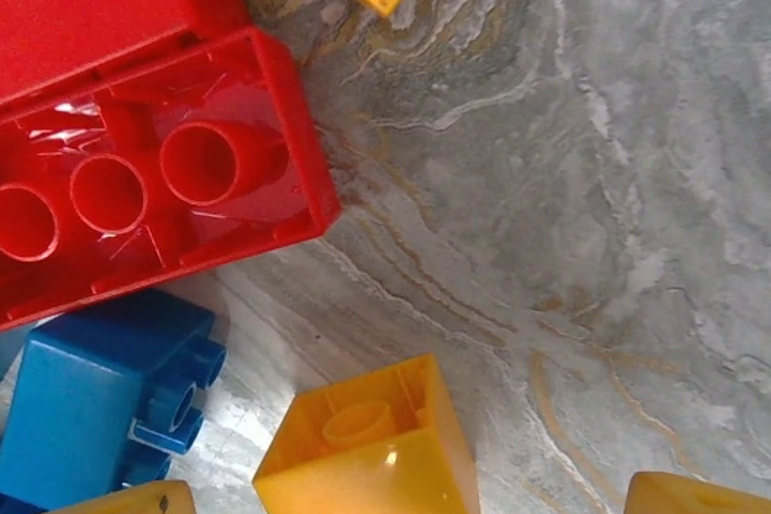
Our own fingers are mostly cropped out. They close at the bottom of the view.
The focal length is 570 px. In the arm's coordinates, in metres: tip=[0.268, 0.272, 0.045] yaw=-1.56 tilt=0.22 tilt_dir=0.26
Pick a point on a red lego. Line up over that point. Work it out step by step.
Red lego: at (126, 186)
Spot straight below the gripper: (411, 504)
Offset right in the picture ≈ -0.047 m
Offset up in the picture ≈ 0.053 m
Picture right, in the arm's axes = (cos(yaw), sin(yaw)) = (cos(-1.56), sin(-1.56)) = (0.011, -1.000)
Picture up, in the arm's axes = (-sin(yaw), cos(yaw)) = (1.000, 0.011)
Move = offset right × picture right + offset up × picture up = -0.047 × (0.011, -1.000) + 0.053 × (1.000, 0.011) = (0.052, 0.048) m
Target = tip + move = (0.268, 0.272) + (0.052, 0.048) = (0.320, 0.320) m
Length of the move = √(0.052² + 0.048²) = 0.071 m
Lined up before moving (within 0.02 m)? 0.071 ≥ 0.02, so no
